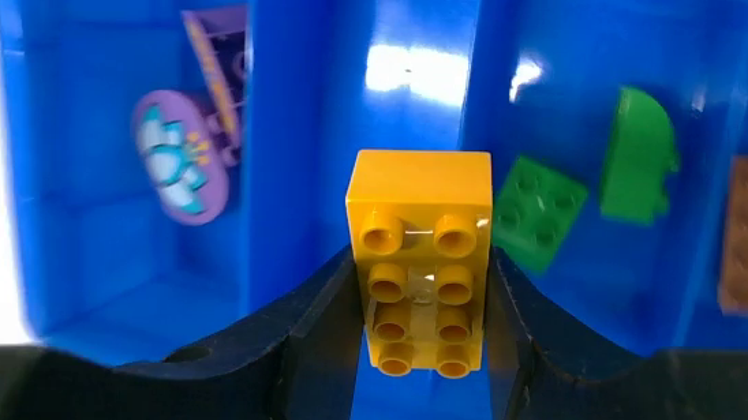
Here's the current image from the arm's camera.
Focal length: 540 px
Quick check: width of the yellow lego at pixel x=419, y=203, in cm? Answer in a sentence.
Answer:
The real-world width of the yellow lego at pixel x=419, y=203 is close to 3.1 centimetres.
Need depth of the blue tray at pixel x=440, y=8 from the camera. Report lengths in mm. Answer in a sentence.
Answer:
The distance from the camera to the blue tray at pixel x=440, y=8 is 228 millimetres.
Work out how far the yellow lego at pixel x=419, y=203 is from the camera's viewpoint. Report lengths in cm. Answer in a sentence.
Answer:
The yellow lego at pixel x=419, y=203 has a depth from the camera of 11.7 centimetres.
